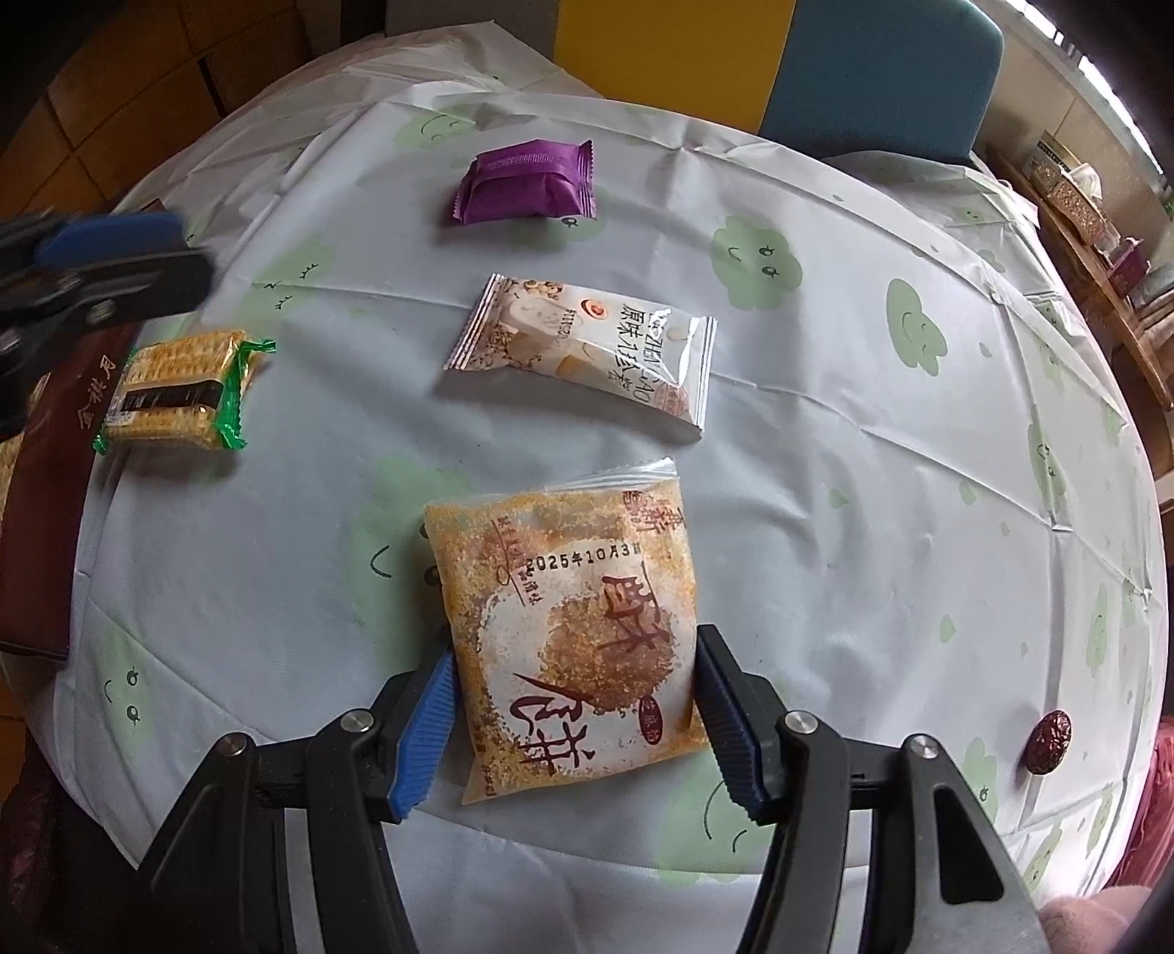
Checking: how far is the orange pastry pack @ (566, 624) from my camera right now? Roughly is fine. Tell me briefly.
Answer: The depth of the orange pastry pack @ (566, 624) is 0.11 metres.
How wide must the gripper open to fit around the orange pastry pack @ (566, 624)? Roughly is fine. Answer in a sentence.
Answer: The estimated width of the orange pastry pack @ (566, 624) is 0.06 metres.
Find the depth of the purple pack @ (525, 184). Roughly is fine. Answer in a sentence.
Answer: The camera is separated from the purple pack @ (525, 184) by 0.15 metres.
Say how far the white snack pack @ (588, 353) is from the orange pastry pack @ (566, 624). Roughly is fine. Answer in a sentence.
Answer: Taking depth into account, the white snack pack @ (588, 353) and the orange pastry pack @ (566, 624) are 0.08 metres apart.
